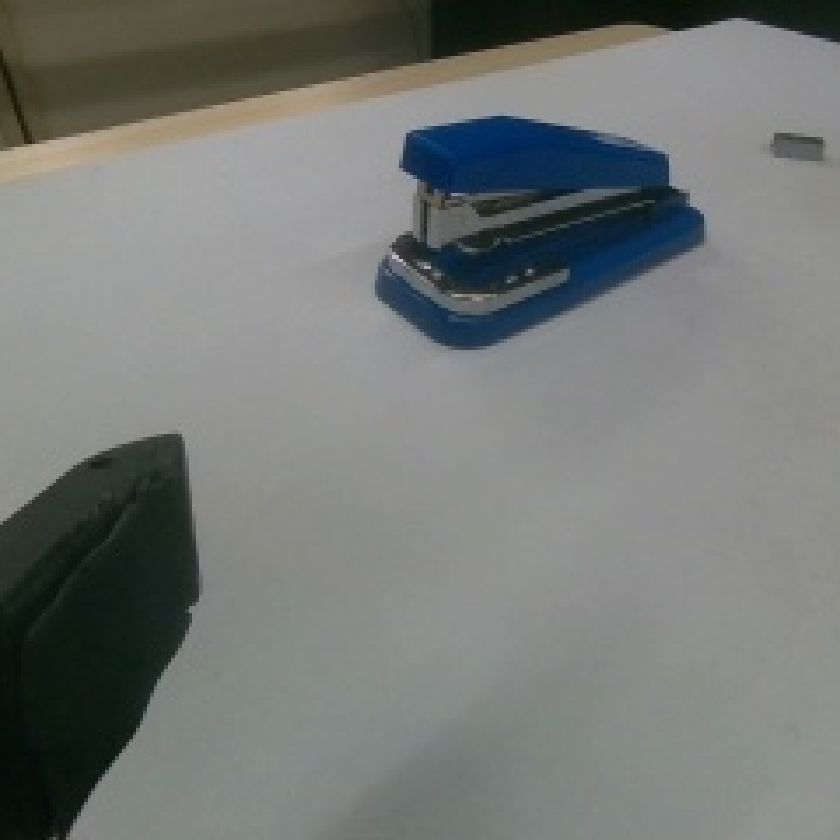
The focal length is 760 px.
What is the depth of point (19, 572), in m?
0.062
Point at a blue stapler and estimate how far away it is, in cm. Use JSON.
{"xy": [551, 211], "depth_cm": 26.8}
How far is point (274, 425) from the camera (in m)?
0.216
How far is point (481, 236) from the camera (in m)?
0.252
